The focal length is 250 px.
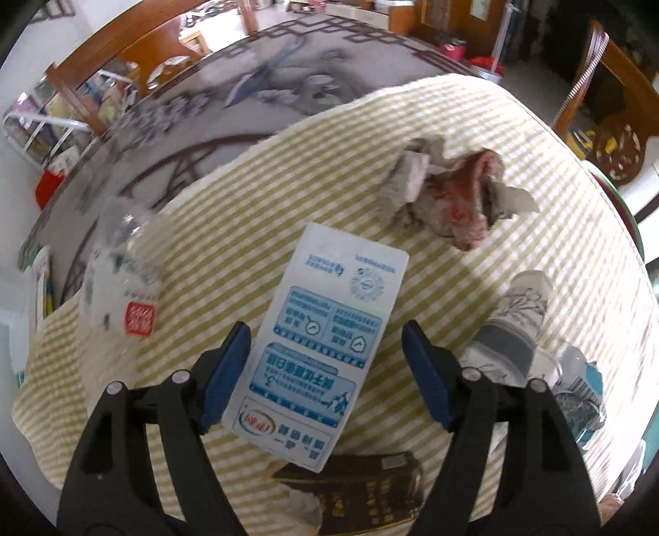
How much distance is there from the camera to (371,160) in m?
0.176

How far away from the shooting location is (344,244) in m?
0.114

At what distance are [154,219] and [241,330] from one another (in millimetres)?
109

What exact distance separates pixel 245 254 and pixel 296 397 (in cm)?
9.8

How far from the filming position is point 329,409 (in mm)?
92

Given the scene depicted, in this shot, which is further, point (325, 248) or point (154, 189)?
point (154, 189)

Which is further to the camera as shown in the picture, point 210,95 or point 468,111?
point 210,95

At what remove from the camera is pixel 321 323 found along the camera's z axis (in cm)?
10.4

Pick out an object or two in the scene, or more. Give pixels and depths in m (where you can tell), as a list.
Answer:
- paper cup [511, 325]: 0.090 m
- striped mat [536, 230]: 0.145 m
- patterned round table [255, 91]: 0.233 m
- blue wrapper [580, 392]
- clear plastic bottle [120, 283]
- flattened blue-and-white carton [325, 329]: 0.103 m

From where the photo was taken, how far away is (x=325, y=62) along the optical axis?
244 mm

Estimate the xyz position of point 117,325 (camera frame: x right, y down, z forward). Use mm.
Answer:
(-132, 42, 114)

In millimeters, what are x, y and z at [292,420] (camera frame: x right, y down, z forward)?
(-15, 69, 92)

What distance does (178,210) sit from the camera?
180 millimetres

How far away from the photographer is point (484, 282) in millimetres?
138

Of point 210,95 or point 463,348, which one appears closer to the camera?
point 463,348

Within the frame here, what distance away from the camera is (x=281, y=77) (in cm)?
23.9

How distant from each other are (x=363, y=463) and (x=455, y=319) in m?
0.097

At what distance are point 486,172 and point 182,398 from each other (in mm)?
163
